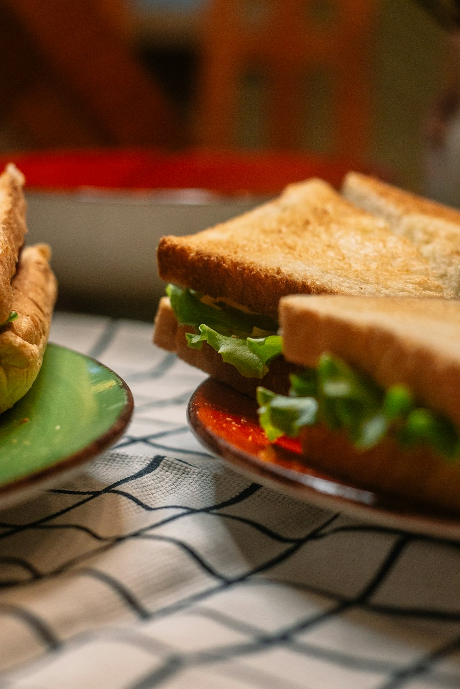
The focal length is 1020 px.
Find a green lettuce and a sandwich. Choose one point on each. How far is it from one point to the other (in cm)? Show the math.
Green lettuce: pixel (228, 331), depth ≈ 40.3 cm
Sandwich: pixel (269, 272), depth ≈ 39.5 cm
Offset across the image ≈ 2.8 cm
Depth offset = 40.3 - 39.5 = 0.8 cm
Distance = √(offset across the image² + depth offset²) = √(2.8² + 0.8²) = 2.9 cm
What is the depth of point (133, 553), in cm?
32.0
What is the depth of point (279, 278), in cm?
39.2
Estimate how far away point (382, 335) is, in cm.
30.9
